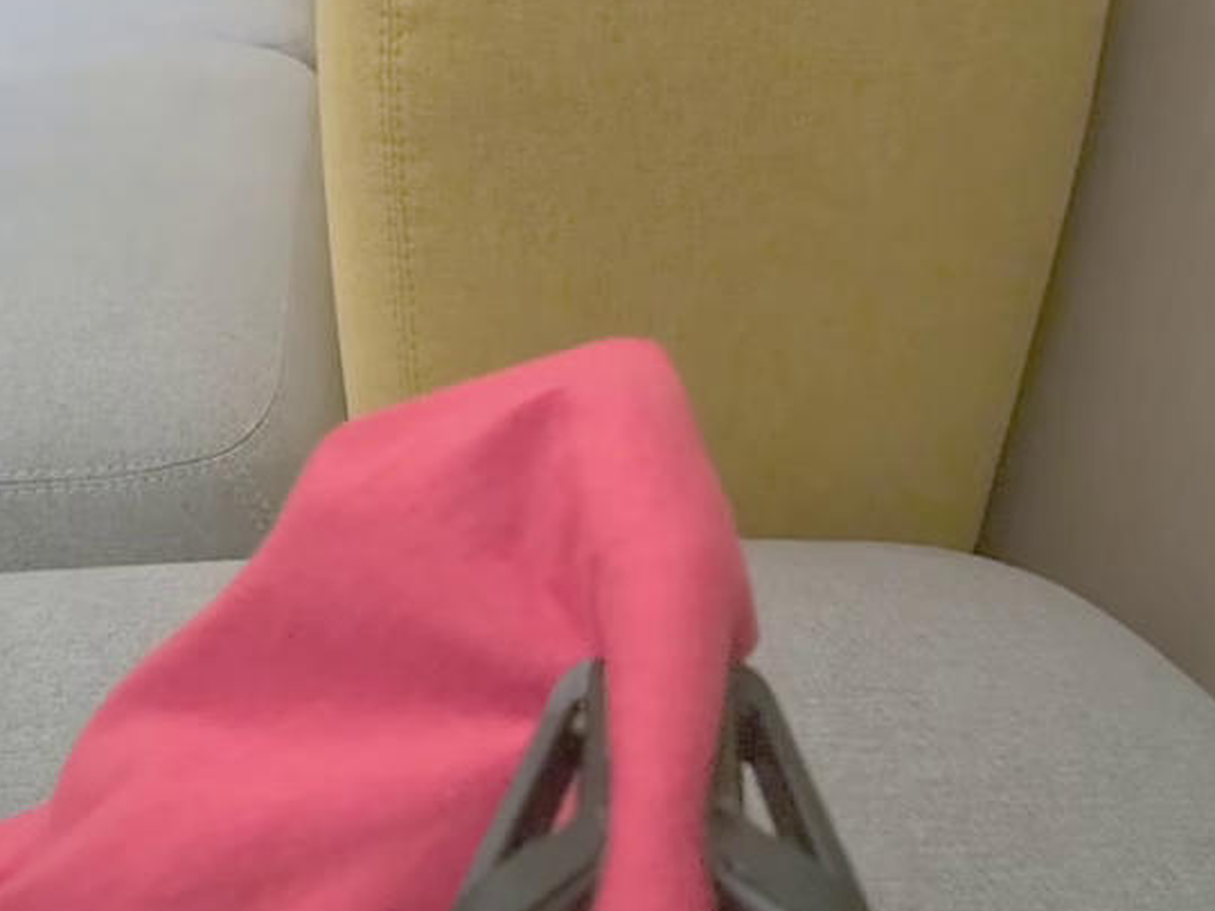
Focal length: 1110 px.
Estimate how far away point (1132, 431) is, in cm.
47.0
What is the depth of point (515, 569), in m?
0.119
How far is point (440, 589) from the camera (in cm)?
12.0
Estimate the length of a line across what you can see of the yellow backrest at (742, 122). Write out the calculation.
True size ≈ 30.1 cm
Opposite edges: (323, 122), (1083, 122)
Size in the image = 1083 − 323 = 760 px
